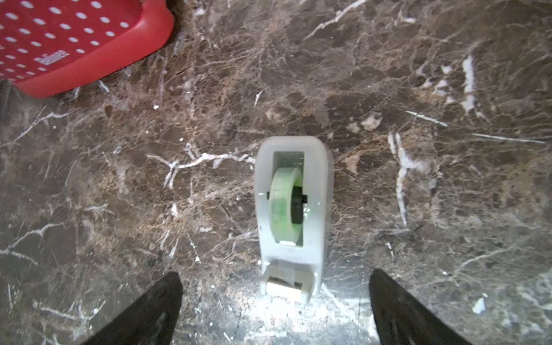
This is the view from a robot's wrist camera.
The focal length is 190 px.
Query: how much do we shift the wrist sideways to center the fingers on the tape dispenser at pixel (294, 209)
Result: 0.5 in right
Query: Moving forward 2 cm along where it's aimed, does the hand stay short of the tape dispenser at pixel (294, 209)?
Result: Yes
